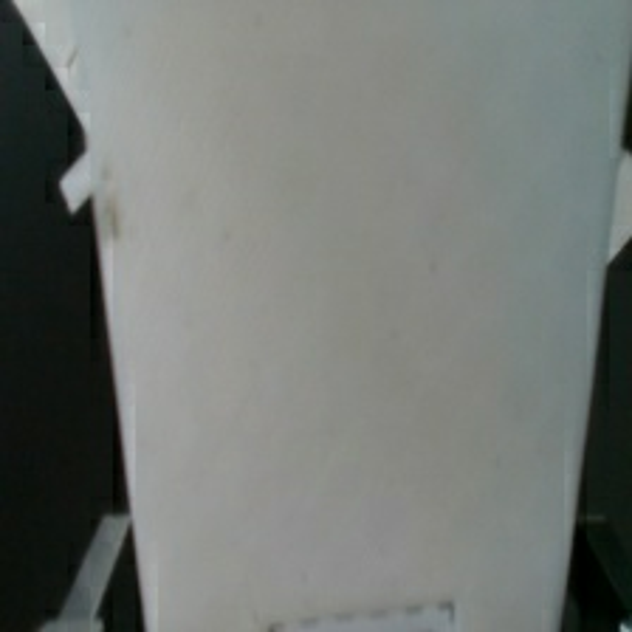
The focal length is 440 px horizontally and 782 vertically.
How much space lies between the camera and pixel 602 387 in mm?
246

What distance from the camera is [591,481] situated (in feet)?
0.849

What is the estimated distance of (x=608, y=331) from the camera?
9.38 inches
